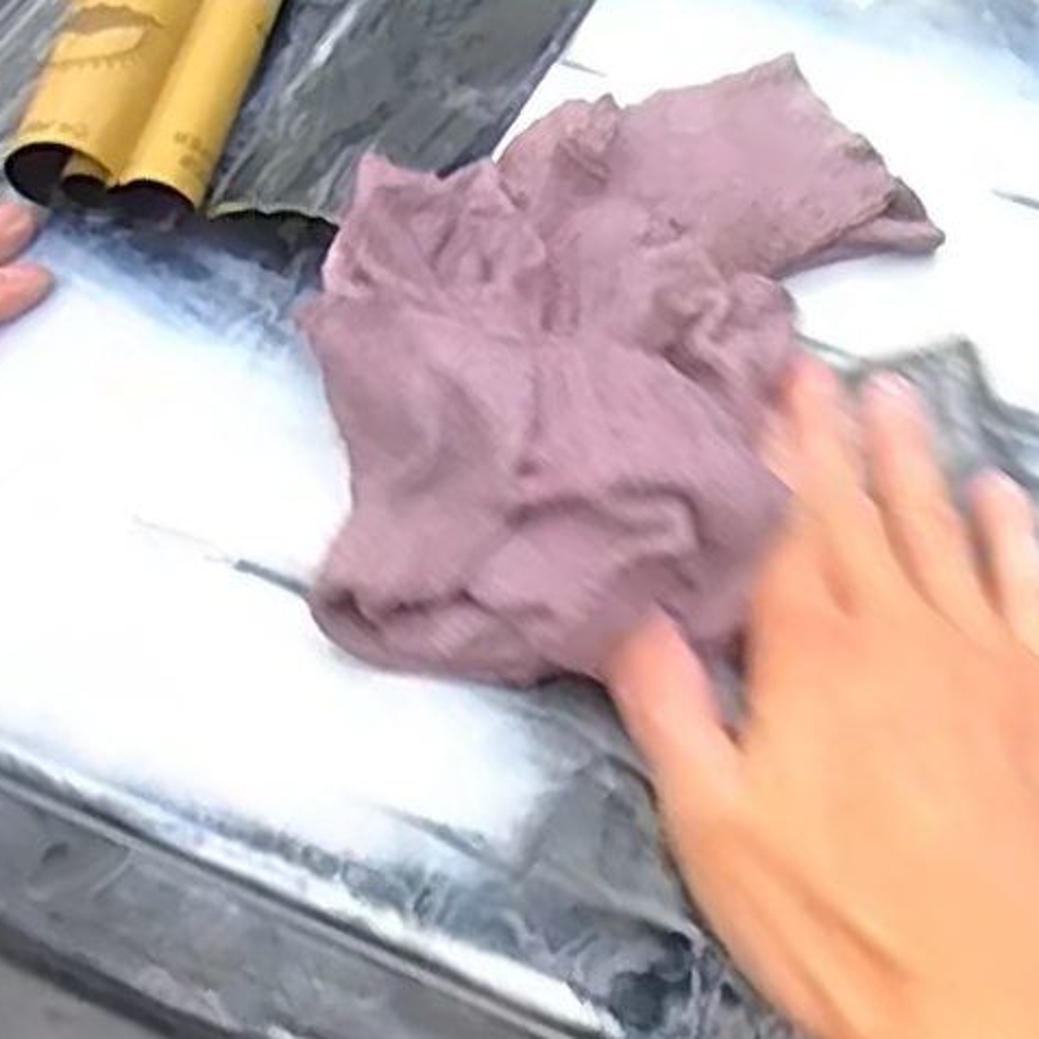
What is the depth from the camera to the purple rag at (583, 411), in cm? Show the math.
Opposite edges: (329, 245), (936, 245)
Physical span across the view: about 16.3 cm
Span in the image = 936 - 329 = 607 px
Focal length: about 1390 px
Depth = focal length * physical span / span in the image = 1390 * 16.3 / 607 = 37.3 cm
